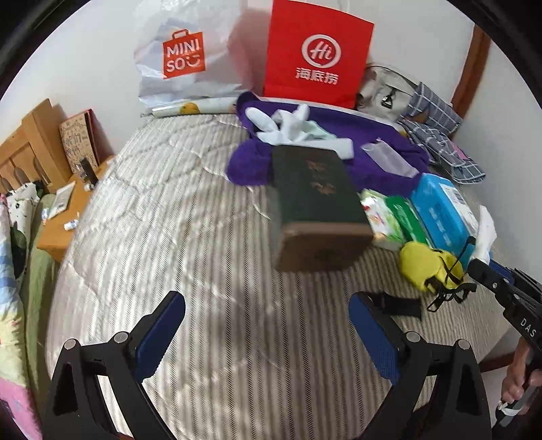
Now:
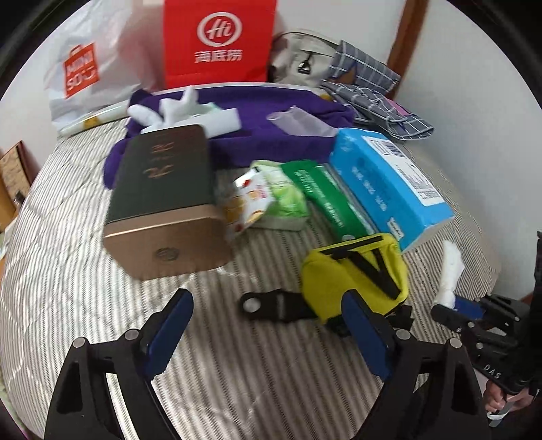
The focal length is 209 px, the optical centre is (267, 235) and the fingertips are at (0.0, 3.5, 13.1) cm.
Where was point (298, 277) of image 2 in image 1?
[393, 285]
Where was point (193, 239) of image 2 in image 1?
[352, 247]
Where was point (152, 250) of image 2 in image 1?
[317, 250]
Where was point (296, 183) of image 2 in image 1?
[394, 214]
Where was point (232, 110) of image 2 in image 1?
[348, 140]
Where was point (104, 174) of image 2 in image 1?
[229, 169]
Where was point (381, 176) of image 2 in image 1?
[451, 220]
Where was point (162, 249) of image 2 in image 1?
[325, 251]
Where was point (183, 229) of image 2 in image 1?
[350, 239]
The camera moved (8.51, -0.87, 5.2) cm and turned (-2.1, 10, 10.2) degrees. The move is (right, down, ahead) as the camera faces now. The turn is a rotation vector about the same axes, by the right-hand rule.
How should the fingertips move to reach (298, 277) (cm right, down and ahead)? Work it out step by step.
Same point in image 1: (393, 285)
Lens distortion: too large to triangulate
Depth by eye ~ 16.9 cm
Right of the camera = (x - centre x) * depth / focal length = (298 - 267) * 16.9 / 209 = 2.5 cm
Down from the camera = (y - centre y) * depth / focal length = (277 - 235) * 16.9 / 209 = 3.4 cm
Offset = (right, down, depth) - fingertips = (2.5, 3.4, 16.9) - (0.0, 3.5, 13.1) = (2.5, -0.1, 3.8) cm
Between the fingers? no
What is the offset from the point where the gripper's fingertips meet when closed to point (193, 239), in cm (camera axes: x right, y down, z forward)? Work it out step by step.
Same point in image 1: (352, 247)
Lens distortion: too large to triangulate
Depth by eye ~ 12.1 cm
Right of the camera ~ -4.5 cm
Down from the camera ~ 0.2 cm
Offset = (right, down, depth) - fingertips = (-4.5, 0.2, 12.1) - (0.0, 3.5, 13.1) = (-4.5, -3.3, -1.0) cm
Between the fingers? no
